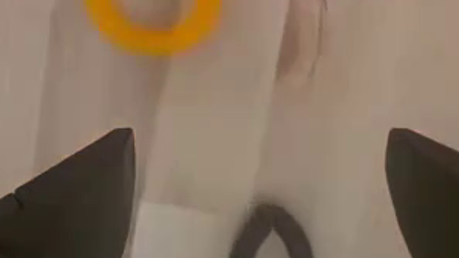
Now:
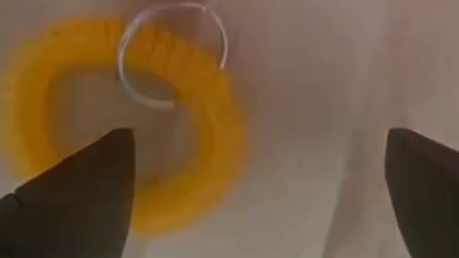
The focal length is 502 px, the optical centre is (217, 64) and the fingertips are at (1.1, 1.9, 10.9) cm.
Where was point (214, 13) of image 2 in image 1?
out of view
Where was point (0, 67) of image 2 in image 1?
out of view
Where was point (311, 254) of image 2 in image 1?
[268, 71]
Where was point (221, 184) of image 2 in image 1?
[212, 20]
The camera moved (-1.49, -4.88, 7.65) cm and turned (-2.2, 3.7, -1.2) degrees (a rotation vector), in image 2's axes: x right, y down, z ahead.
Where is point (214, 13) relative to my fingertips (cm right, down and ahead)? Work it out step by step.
Match in image 1: out of view, so can't triangulate
Depth ≈ 10.6 cm
Right of the camera = (x - centre x) · depth / focal length = (214 - 217) · 10.6 / 502 = -0.1 cm
Down from the camera = (y - centre y) · depth / focal length = (13 - 64) · 10.6 / 502 = -1.1 cm
From the fingertips = (right, down, depth) - fingertips = (-0.1, -1.1, 10.6) - (1.1, 1.9, 10.9) = (-1.2, -3.0, -0.3) cm
Would closing now pinch that exact spot? no
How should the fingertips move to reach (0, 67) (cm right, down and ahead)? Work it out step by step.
Match in image 1: out of view, so can't triangulate
Depth ≈ 10.6 cm
Right of the camera = (x - centre x) · depth / focal length = (0 - 217) · 10.6 / 502 = -4.6 cm
Down from the camera = (y - centre y) · depth / focal length = (67 - 64) · 10.6 / 502 = 0.1 cm
From the fingertips = (right, down, depth) - fingertips = (-4.6, 0.1, 10.6) - (1.1, 1.9, 10.9) = (-5.7, -1.8, -0.3) cm
Would closing now pinch that exact spot? no
